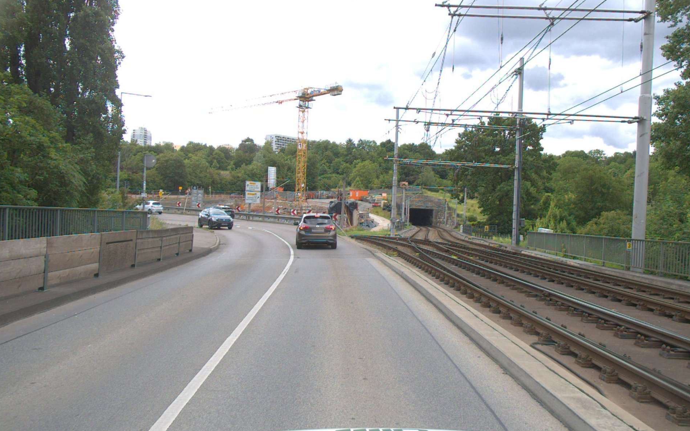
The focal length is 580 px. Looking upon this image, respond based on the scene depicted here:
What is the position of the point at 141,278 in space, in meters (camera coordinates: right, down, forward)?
(-4.46, 1.31, 12.86)

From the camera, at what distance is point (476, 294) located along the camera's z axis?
38.0 ft

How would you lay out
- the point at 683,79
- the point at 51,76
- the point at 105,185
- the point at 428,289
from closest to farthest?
1. the point at 428,289
2. the point at 51,76
3. the point at 105,185
4. the point at 683,79

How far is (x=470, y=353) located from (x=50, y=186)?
17746 mm

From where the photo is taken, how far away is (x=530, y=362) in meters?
5.70

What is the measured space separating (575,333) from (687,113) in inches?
1291

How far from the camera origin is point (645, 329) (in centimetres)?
810

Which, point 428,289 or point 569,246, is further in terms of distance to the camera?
point 569,246

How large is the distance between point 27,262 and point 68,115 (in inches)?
722

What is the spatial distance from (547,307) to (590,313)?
138 cm

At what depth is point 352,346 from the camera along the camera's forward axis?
6.91 m

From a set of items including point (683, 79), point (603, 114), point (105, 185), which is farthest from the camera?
point (683, 79)

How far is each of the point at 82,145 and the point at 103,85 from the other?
2.75 metres

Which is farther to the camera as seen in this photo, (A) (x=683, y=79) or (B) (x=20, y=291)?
(A) (x=683, y=79)

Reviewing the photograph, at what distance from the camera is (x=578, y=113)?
63.6 feet

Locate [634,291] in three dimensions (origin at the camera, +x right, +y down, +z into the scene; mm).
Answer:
(6033, 1505, 12114)

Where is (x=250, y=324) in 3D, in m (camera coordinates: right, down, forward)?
(-1.30, 1.44, 8.09)

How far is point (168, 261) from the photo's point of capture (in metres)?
16.1

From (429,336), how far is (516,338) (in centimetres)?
113

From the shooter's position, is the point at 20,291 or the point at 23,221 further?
the point at 23,221

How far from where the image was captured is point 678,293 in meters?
12.8

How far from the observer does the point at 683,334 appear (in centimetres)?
859

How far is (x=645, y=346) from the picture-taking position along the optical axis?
7.61 m
